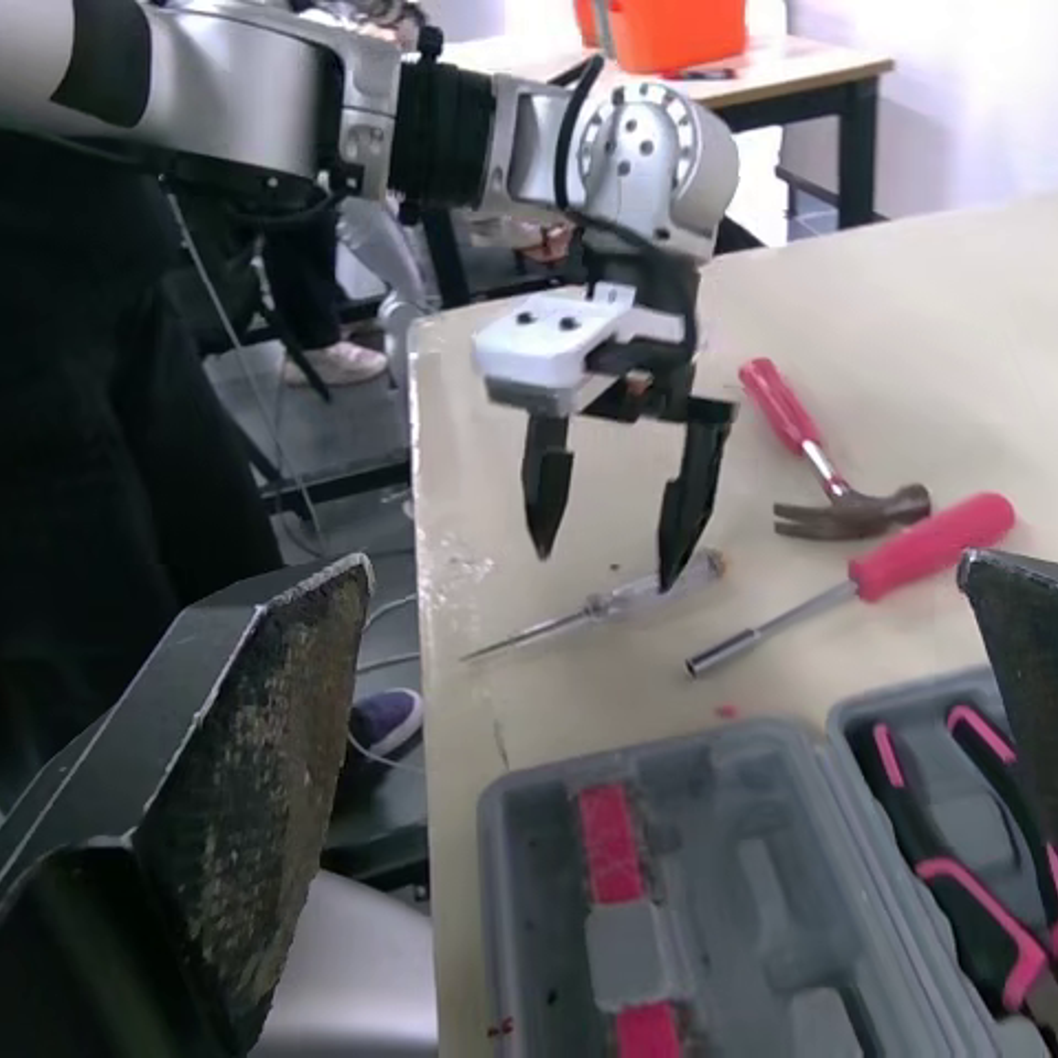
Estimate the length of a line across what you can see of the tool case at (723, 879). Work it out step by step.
True size ≈ 16.8 cm
Endpoints: (482, 894), (1026, 862)
Size in pixels = √((1026 - 482)² + (894 - 862)²) = 545 px
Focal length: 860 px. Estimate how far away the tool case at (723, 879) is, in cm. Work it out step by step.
Depth = focal length · true size / size in pixels = 860 · 16.8 / 545 = 26.5 cm
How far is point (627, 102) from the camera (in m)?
0.342
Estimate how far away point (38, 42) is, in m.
0.274
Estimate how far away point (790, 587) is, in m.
0.392
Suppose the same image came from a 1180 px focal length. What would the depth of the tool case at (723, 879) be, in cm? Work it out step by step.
Depth = focal length · true size / size in pixels = 1180 · 16.8 / 545 = 36.4 cm
